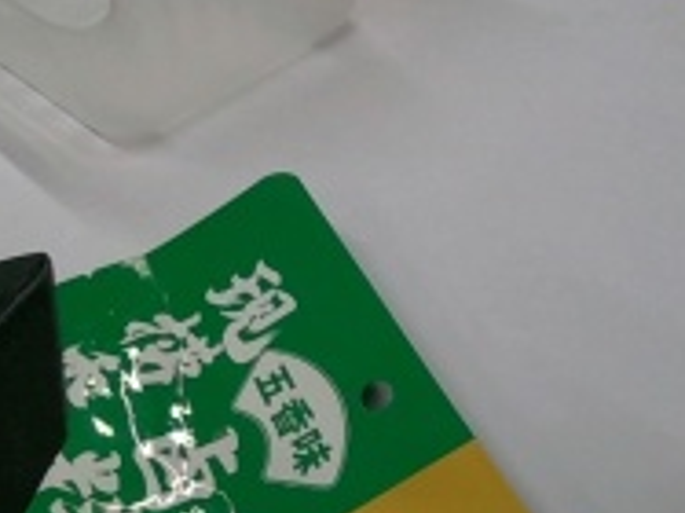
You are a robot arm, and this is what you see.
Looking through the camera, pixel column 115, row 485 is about 184 mm away.
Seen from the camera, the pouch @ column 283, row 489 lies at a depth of 179 mm.
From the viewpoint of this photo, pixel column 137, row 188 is 276 mm away.
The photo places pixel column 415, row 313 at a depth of 227 mm.
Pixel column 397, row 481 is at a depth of 173 mm.
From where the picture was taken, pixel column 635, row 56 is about 310 mm away.
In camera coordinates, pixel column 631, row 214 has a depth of 248 mm.
